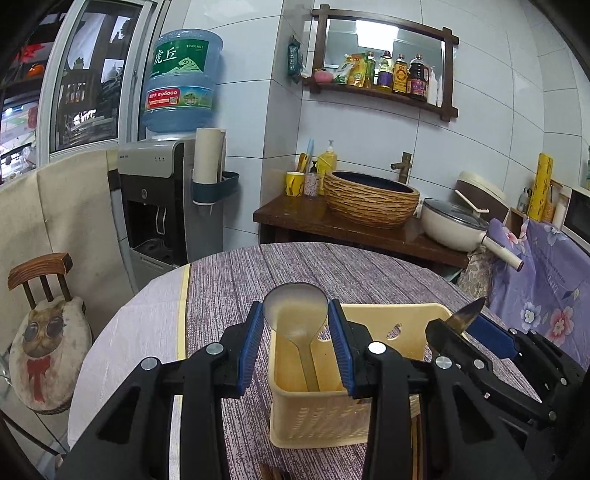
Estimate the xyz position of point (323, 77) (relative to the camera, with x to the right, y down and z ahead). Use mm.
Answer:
(126, -770, 804)

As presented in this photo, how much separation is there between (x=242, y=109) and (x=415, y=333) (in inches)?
32.34

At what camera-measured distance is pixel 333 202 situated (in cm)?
77.6

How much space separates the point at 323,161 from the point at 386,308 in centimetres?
94.9

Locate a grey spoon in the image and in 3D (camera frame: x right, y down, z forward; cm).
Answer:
(295, 314), at (0.0, 3.6, 12.0)

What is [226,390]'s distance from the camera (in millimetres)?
63

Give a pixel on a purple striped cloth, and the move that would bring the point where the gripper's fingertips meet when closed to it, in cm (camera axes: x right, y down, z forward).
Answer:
(295,266), offset (0.0, 0.3, 34.3)

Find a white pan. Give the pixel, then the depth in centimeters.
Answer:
(457, 225), 58.9 centimeters

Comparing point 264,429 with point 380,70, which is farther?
point 380,70

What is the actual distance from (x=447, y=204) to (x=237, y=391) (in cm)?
91.6

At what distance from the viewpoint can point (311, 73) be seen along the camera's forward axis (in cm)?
86.5

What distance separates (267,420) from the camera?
188 mm

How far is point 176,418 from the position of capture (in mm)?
166

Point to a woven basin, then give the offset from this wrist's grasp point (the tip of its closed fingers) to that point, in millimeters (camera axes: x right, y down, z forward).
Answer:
[371, 201], offset (238, -181, 547)

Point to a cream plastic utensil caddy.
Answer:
[317,417]

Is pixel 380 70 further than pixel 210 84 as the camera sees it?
Yes

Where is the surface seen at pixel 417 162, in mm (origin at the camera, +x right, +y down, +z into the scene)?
(590, -417, 929)

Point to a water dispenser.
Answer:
[166, 192]

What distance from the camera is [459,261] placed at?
2.058 ft

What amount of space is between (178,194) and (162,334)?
461 mm

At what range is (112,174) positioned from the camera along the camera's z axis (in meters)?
0.59

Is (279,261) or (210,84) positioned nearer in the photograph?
(279,261)

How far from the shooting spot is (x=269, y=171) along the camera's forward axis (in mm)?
826
